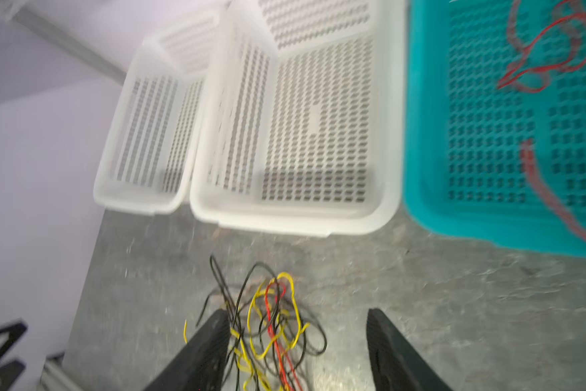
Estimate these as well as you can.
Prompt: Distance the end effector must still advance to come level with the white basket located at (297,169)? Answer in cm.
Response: 27.3cm.

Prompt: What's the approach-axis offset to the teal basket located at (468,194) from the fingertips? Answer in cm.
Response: 16.7cm.

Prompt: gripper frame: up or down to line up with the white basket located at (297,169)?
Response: Down.

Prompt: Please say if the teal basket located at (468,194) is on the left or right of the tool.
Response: Right.

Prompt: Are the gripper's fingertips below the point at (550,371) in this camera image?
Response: No.

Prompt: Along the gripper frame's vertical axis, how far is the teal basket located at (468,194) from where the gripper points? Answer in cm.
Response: Down 3.1cm.

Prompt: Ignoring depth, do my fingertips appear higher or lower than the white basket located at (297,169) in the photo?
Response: Lower.

